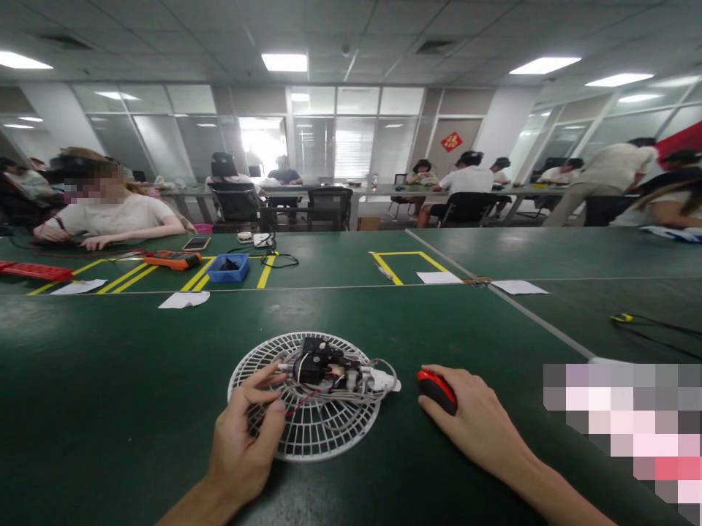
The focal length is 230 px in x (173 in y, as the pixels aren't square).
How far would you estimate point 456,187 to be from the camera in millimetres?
2502

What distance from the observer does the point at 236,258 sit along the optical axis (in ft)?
2.25

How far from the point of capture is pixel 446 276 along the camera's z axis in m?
0.72

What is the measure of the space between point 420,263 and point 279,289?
0.47 meters

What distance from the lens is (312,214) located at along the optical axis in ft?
9.27

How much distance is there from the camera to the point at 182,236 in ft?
3.42

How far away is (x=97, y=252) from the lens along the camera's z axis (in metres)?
0.79

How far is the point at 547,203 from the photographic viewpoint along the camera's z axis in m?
3.90

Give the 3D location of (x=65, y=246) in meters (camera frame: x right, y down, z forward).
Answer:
(-1.152, -0.092, 0.792)

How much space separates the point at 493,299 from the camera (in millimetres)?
613

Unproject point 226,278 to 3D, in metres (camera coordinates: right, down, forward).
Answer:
(-0.353, 0.059, 0.607)

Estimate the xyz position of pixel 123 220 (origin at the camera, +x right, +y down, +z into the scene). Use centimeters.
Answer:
(-111.9, -28.4, 101.2)

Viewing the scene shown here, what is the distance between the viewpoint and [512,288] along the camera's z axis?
2.219 ft
